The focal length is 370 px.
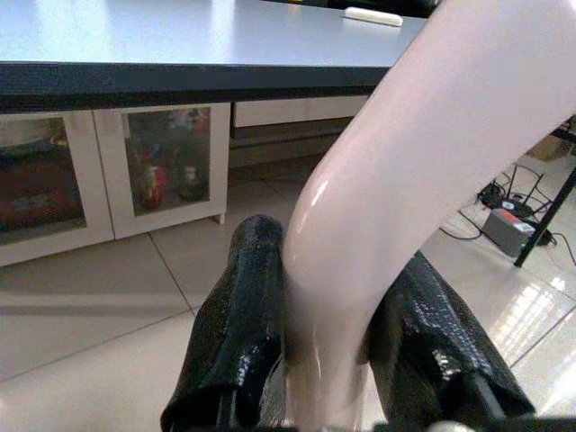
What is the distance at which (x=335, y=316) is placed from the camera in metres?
0.067

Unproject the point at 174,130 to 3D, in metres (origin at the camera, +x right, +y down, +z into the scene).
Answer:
(-0.290, -0.207, 0.930)

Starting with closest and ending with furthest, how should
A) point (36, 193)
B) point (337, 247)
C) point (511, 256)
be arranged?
point (337, 247) → point (36, 193) → point (511, 256)

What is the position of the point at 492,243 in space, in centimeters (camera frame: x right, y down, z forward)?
(69.2, 10.7, 121.7)

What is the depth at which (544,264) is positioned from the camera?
113.6cm

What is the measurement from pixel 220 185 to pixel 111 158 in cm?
30.7

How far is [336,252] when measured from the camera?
0.201ft

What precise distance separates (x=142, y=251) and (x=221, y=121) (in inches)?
15.88

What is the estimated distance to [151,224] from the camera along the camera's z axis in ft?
3.308

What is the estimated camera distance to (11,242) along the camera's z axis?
0.844m

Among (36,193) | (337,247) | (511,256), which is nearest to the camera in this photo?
(337,247)

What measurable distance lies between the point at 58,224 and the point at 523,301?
4.064 feet

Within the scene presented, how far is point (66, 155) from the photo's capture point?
0.830 metres

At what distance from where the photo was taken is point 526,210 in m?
1.379

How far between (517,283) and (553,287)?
107 millimetres

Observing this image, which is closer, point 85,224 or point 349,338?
point 349,338

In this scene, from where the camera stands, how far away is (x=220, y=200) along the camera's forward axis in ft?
3.582

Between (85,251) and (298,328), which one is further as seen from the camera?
(85,251)

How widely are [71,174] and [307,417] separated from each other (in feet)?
3.083

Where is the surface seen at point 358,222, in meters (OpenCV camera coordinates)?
(0.012, 0.002, 0.060)

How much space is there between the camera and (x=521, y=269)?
1.106m

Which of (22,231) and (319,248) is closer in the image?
(319,248)

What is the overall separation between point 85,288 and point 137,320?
15.7 centimetres
